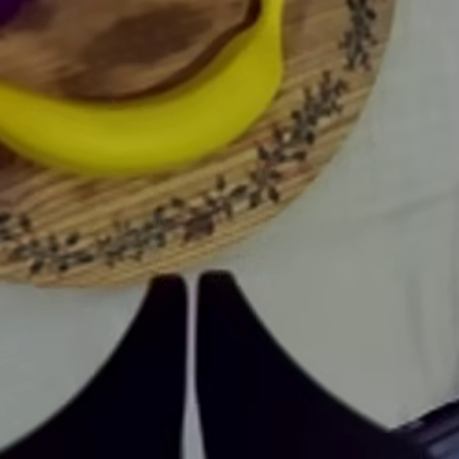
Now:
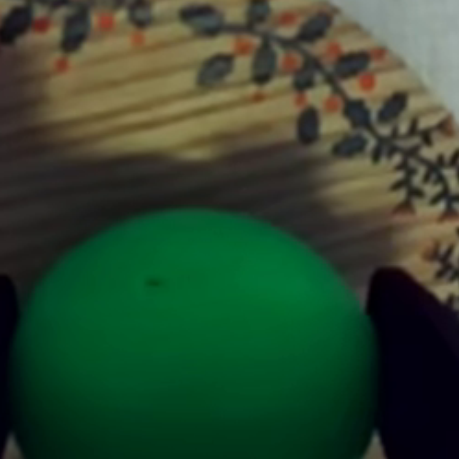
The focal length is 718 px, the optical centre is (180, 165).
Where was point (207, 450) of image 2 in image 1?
out of view
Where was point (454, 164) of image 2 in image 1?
out of view
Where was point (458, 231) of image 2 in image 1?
out of view
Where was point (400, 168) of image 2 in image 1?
out of view
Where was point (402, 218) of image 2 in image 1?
out of view
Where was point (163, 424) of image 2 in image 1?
out of view
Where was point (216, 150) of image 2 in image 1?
out of view
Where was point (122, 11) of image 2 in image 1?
out of view
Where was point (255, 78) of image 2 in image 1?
out of view
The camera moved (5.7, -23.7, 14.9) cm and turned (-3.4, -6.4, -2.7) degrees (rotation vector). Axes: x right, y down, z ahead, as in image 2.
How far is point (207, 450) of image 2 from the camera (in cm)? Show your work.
Same point in image 1: out of view, so can't triangulate
Estimated depth ≈ 10.7 cm
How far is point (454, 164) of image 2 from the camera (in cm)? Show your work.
Same point in image 1: out of view, so can't triangulate
Estimated depth ≈ 16.2 cm
